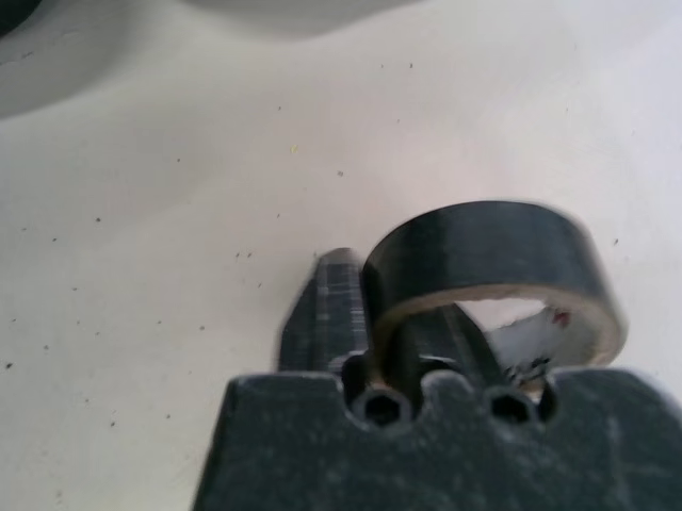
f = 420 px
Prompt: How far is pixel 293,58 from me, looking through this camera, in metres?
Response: I'd estimate 0.124 metres.

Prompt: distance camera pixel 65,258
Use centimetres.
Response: 11.1 centimetres or so.

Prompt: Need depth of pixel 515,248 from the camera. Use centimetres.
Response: 6.7 centimetres or so.

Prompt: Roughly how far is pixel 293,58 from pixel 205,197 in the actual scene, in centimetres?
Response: About 4.9 centimetres.

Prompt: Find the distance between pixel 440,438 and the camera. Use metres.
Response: Around 0.055 metres.

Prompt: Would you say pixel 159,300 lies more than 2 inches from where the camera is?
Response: Yes

